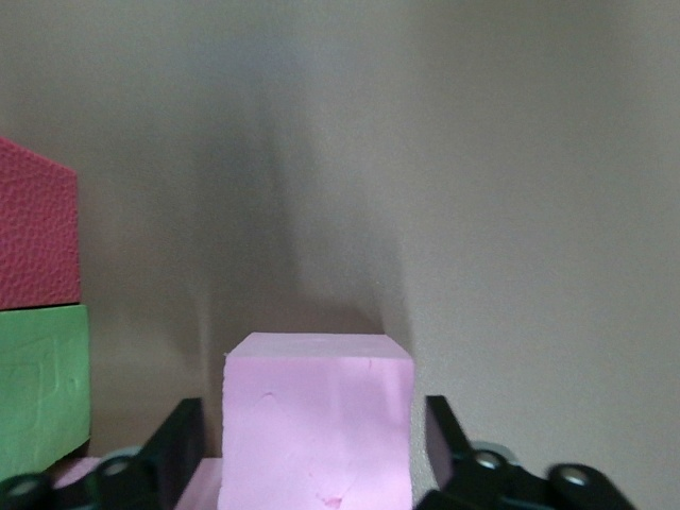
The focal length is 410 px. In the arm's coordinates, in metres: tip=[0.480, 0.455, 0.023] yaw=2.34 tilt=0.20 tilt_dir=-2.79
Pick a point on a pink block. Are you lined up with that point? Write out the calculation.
Pink block: at (317, 425)
Going straight down, the gripper lands at: (315, 406)
Error right in the image ≈ 0.000 m
Error up in the image ≈ 0.007 m (measured parallel to the ground, though from here the point appears below the landing spot)
Image right, in the arm's axes = (cos(yaw), sin(yaw)) = (cos(2.34), sin(2.34)) = (-0.696, 0.718)
Image up, in the arm's axes = (-sin(yaw), cos(yaw)) = (-0.718, -0.696)
Move = error right × image right + error up × image up = 0.000 × (-0.696, 0.718) + 0.007 × (-0.718, -0.696) = (-0.005, -0.005) m
Target = tip + move = (0.480, 0.455) + (-0.005, -0.005) = (0.475, 0.450) m
Distance to move = √((-0.005)² + (-0.005)²) = 0.007 m
Lined up (within 0.02 m)? 0.007 < 0.02, so yes
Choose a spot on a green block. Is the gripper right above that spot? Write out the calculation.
Green block: at (43, 383)
Going straight down, the gripper lands at: (315, 406)
Error right in the image ≈ -0.101 m
Error up in the image ≈ 0.014 m
Image right, in the arm's axes = (cos(yaw), sin(yaw)) = (cos(2.34), sin(2.34)) = (-0.696, 0.718)
Image up, in the arm's axes = (-sin(yaw), cos(yaw)) = (-0.718, -0.696)
Move = error right × image right + error up × image up = -0.101 × (-0.696, 0.718) + 0.014 × (-0.718, -0.696) = (0.060, -0.082) m
Target = tip + move = (0.480, 0.455) + (0.060, -0.082) = (0.540, 0.373) m
Distance to move = √(0.060² + (-0.082)²) = 0.102 m
Lined up (within 0.02 m)? 0.102 ≥ 0.02, so no
